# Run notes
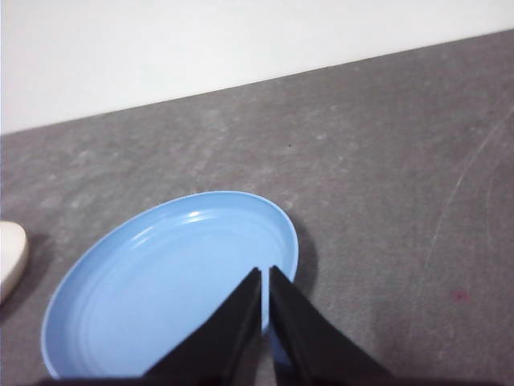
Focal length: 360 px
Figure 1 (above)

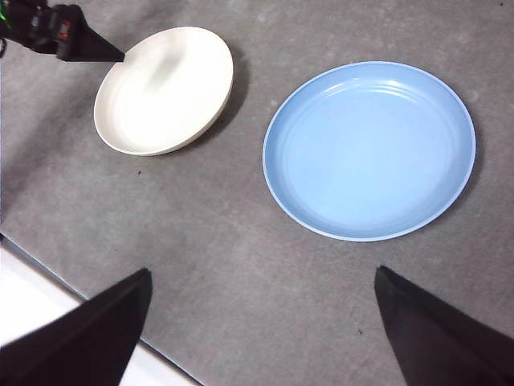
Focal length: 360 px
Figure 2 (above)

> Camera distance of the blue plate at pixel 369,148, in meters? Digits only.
0.373
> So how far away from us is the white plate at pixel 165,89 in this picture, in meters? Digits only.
0.497
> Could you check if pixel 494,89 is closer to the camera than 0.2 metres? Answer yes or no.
No
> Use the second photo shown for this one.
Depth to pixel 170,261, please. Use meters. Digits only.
0.393
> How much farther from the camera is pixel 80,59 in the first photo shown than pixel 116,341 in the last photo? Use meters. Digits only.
0.616
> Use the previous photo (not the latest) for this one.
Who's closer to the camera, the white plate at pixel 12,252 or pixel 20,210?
white plate at pixel 12,252
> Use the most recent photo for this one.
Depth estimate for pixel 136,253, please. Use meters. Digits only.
0.410
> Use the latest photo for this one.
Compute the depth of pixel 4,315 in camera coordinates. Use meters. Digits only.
0.427
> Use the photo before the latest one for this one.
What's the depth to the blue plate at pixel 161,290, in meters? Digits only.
0.297
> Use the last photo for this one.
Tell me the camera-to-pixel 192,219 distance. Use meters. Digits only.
0.406
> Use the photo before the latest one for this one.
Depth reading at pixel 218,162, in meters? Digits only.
0.469
